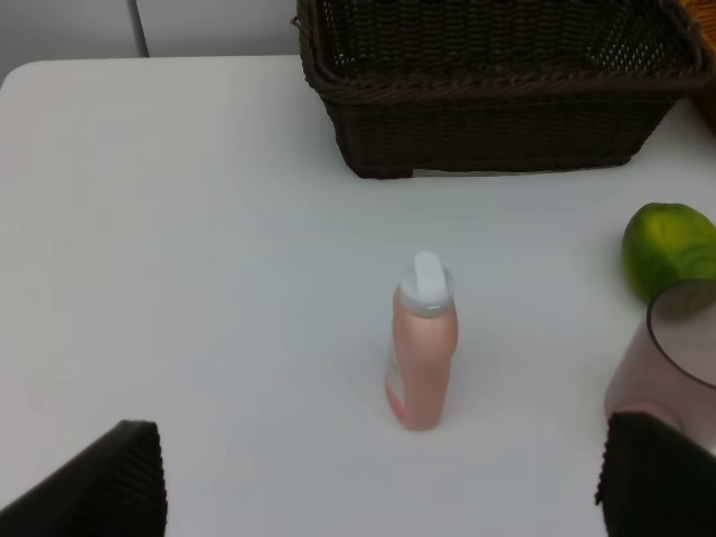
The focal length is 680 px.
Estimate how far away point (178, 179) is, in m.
0.532
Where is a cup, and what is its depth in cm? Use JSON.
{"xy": [666, 358], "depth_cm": 32.9}
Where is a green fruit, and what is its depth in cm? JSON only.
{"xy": [670, 248], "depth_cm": 43.4}
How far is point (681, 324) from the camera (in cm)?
36.7
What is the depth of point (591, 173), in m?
0.549
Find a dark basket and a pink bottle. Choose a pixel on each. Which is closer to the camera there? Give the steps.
Dark basket: pixel (492, 134), depth ≈ 49.7 cm
Pink bottle: pixel (425, 351), depth ≈ 34.2 cm
Comparison: 34.2 < 49.7
Closer: pink bottle
